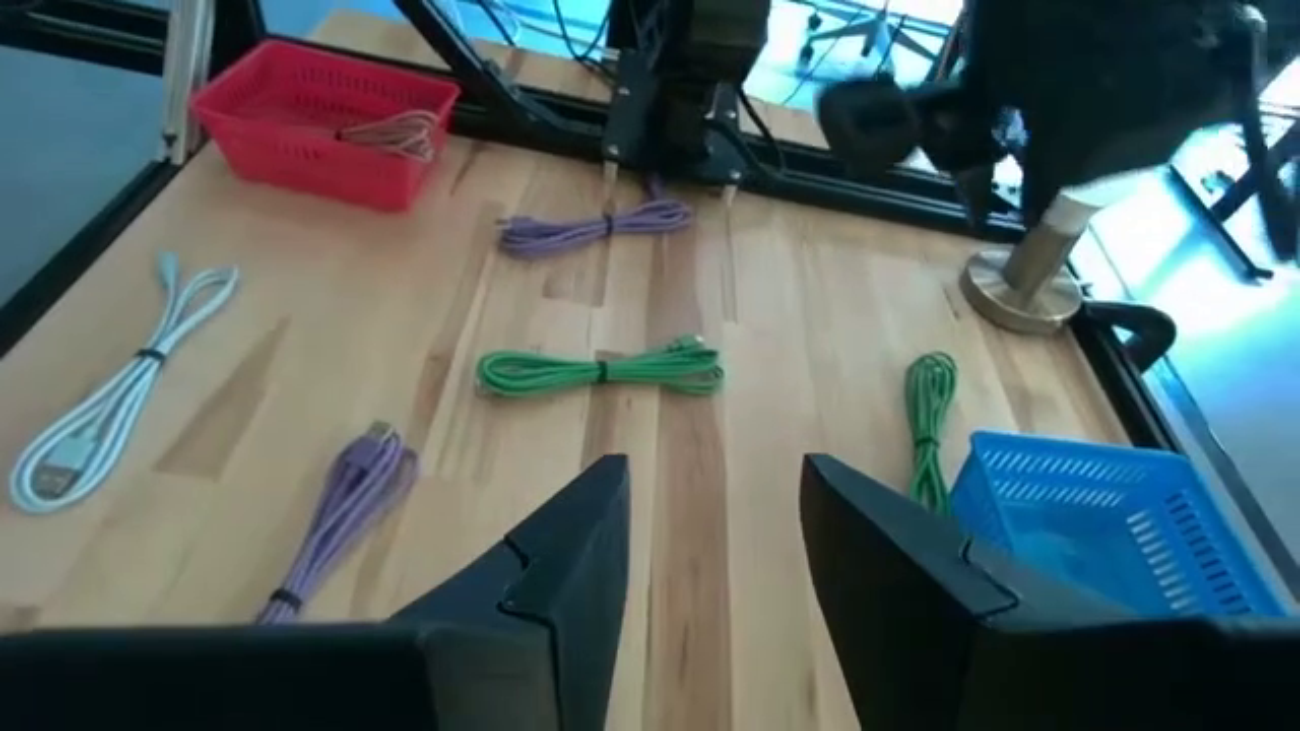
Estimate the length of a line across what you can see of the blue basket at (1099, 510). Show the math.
True span ≈ 16.1 cm
Edges: (955, 511), (1238, 543)
Span in pixels = √((1238 - 955)² + (543 - 511)²) = 285 px
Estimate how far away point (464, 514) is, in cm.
35.2
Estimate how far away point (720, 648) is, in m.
0.334
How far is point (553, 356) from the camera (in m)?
0.436
